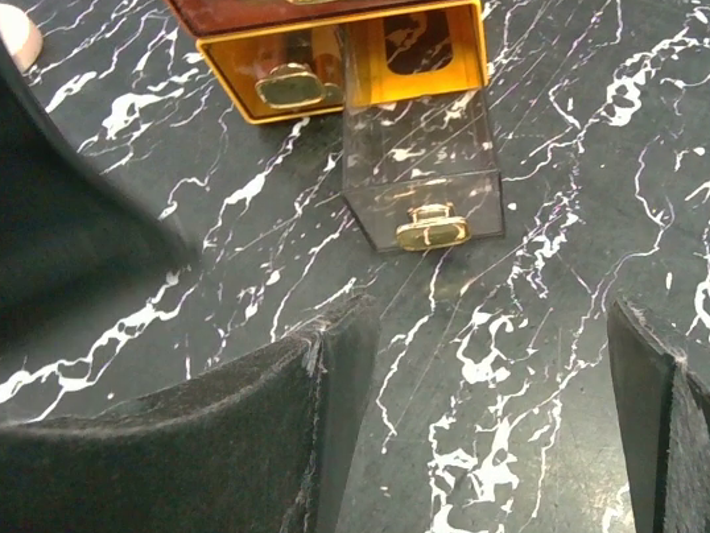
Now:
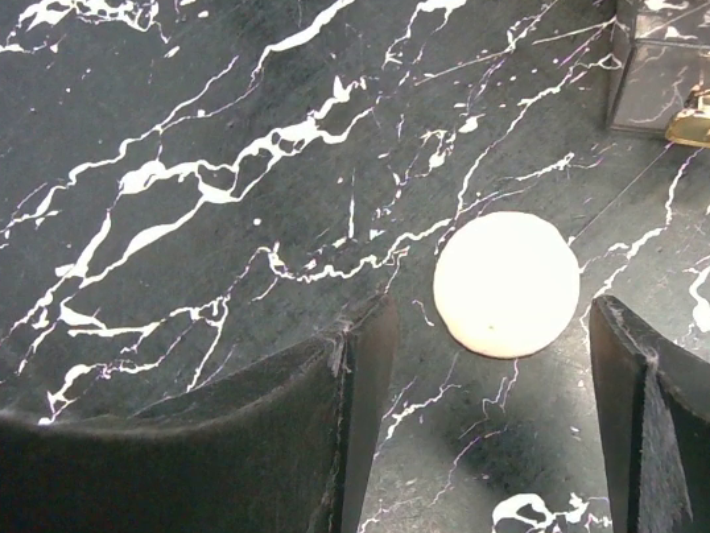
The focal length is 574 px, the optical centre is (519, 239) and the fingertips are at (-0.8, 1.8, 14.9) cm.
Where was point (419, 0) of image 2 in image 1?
[225, 197]
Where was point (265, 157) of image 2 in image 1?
[114, 344]
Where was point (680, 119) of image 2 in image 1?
[400, 233]
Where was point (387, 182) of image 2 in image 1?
[214, 337]
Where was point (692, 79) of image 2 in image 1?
[407, 204]
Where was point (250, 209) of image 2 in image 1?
[104, 387]
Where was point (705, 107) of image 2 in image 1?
[419, 221]
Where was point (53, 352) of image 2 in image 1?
out of view
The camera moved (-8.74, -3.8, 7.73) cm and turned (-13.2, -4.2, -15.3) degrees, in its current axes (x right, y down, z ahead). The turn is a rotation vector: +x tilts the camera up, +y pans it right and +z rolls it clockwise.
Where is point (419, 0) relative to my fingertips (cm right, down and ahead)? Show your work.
Match in image 1: (225, 197)
Lens distortion: small
With the camera's turn undone = (225, 197) rotated by (13.2, 4.2, 15.3) degrees = (300, -10)
Parallax in x = 300 - 419 = -119 px
Pixels from centre = 300 - 519 = -219 px
Depth = (focal length * move right - pixels from centre * move ahead) / parallax = (574 * (-8.74) - (-219) * 7.73) / (-119) = (-5016.76 - (-1692.87)) / (-119) = -3323.89 / (-119) = 27.9 cm
Right of the camera = (x - centre x) * depth / focal length = (419 - 519) * 27.9 / 574 = -4.9 cm
Down from the camera = (y - centre y) * depth / focal length = (0 - 239) * 27.9 / 574 = -11.6 cm
From the fingertips = (right, down, depth) - fingertips = (-4.9, -11.6, 27.9) - (-0.8, 1.8, 14.9) = (-4.1, -13.4, 13.0) cm
Between the fingers? no
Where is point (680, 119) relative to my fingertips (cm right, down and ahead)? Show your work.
Match in image 1: (400, 233)
Lens distortion: small
With the camera's turn undone = (400, 233) rotated by (13.2, 4.2, 15.3) degrees = (463, 74)
Parallax in x = 463 - 680 = -217 px
Pixels from centre = 463 - 519 = -56 px
Depth = (focal length * move right - pixels from centre * move ahead) / parallax = (574 * (-8.74) - (-56) * 7.73) / (-217) = (-5016.76 - (-432.88)) / (-217) = -4583.88 / (-217) = 21.1 cm
Right of the camera = (x - centre x) * depth / focal length = (680 - 519) * 21.1 / 574 = 5.9 cm
Down from the camera = (y - centre y) * depth / focal length = (119 - 239) * 21.1 / 574 = -4.4 cm
From the fingertips = (right, down, depth) - fingertips = (5.9, -4.4, 21.1) - (-0.8, 1.8, 14.9) = (6.7, -6.2, 6.2) cm
Between the fingers? no
